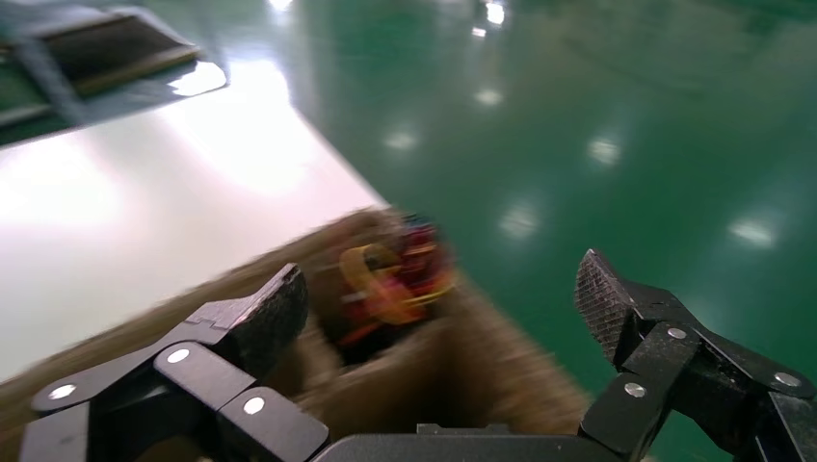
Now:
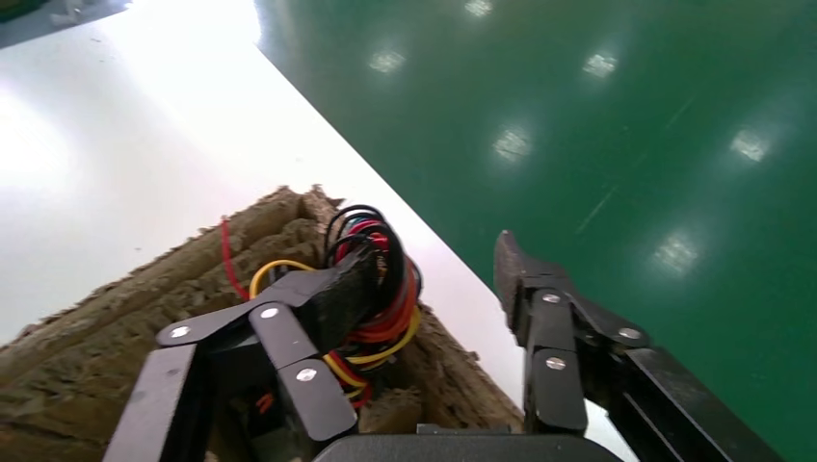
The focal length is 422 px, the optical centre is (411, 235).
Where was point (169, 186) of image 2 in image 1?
[233, 232]
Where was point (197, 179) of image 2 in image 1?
[255, 228]
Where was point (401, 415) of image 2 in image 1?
[428, 341]
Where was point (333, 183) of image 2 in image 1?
hidden
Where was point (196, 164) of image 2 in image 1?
[255, 216]
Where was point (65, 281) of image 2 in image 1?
[148, 300]
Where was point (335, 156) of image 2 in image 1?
hidden
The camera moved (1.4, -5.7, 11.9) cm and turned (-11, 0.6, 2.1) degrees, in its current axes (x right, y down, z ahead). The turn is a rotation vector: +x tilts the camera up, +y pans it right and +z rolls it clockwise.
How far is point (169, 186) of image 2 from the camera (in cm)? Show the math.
Match in image 1: (233, 232)
Lens distortion: small
Corrected for the turn = (233, 232) rotated by (11, -0.6, -2.1) degrees = (223, 157)
Shift in x = 223 - 169 = 54 px
Pixels from centre = 223 - 411 = -188 px
Depth = (focal length × move right - pixels from centre × move ahead) / shift = (422 × 1.4 - (-188) × 11.9) / 54 = (590.8 - (-2237.2)) / 54 = 2828 / 54 = 52.4 cm
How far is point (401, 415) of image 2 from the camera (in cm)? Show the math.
Match in image 1: (428, 341)
Lens distortion: small
Corrected for the turn = (428, 341) rotated by (11, -0.6, -2.1) degrees = (425, 257)
Shift in y = 257 - 415 = -158 px
Pixels from centre = 257 - 235 = 22 px
Depth = (focal length × move down - pixels from centre × move ahead) / shift = (422 × (-5.7) - 22 × 11.9) / (-158) = (-2405.4 - 261.8) / (-158) = -2667.2 / (-158) = 16.9 cm
